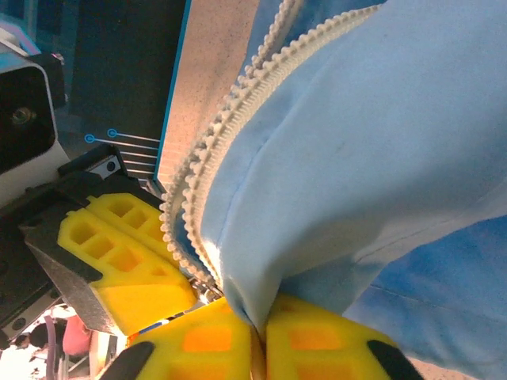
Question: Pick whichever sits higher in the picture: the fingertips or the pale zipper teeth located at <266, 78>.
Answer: The pale zipper teeth located at <266, 78>.

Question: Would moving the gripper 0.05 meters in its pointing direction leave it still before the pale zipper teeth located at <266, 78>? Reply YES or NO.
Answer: NO.

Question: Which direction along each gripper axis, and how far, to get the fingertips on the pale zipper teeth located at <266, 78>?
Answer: 0.002 meters right, 0.062 meters up and 0.030 meters forward.

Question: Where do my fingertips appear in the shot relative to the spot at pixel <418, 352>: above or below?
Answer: Above.

